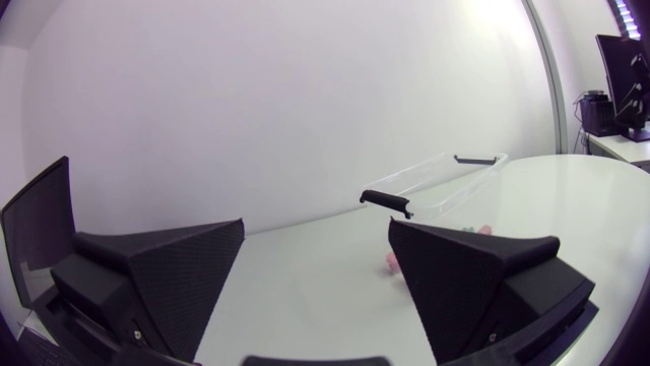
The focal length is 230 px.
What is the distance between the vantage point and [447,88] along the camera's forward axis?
757mm

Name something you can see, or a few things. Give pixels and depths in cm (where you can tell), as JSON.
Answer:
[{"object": "container", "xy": [447, 188], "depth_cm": 73.0}, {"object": "pink brick", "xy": [391, 263]}]

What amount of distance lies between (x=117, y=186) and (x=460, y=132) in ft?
4.896

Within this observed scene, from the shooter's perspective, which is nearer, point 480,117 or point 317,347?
point 317,347

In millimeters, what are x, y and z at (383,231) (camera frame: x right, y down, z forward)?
(184, 177, 588)

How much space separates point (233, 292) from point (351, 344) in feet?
1.025

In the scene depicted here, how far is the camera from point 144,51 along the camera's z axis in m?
0.659

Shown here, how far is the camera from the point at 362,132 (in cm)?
76.9

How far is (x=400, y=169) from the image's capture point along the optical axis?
0.796m

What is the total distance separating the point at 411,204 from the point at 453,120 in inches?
27.14

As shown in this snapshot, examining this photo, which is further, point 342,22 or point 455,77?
point 455,77

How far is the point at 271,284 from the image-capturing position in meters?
0.466

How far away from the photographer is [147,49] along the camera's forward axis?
0.659 metres

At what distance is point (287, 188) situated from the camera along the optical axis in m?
0.787

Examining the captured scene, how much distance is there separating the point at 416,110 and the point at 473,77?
1.126 feet

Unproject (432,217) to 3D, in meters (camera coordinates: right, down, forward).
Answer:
(0.142, 0.062, 0.250)

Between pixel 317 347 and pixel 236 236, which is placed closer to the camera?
pixel 236 236

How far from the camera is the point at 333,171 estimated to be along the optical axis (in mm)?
785
